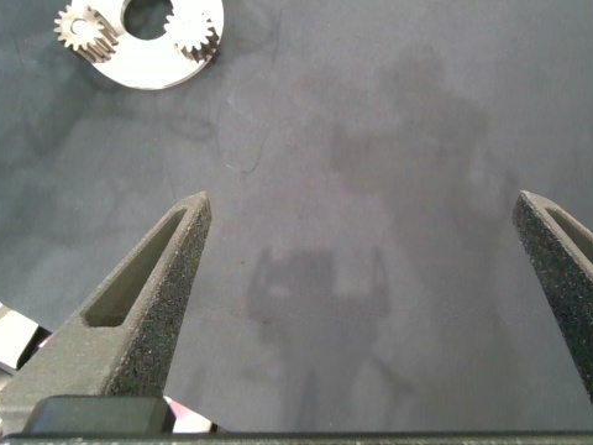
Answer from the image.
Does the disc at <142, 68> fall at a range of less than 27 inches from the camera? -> yes
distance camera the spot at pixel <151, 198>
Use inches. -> 15.2 inches
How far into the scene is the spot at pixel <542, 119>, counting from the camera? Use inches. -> 14.8 inches
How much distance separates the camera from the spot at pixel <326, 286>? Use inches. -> 14.9 inches
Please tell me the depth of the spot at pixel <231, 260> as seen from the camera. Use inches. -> 15.0 inches
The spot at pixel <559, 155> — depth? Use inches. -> 14.7 inches
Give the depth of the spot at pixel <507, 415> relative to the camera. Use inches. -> 14.5 inches
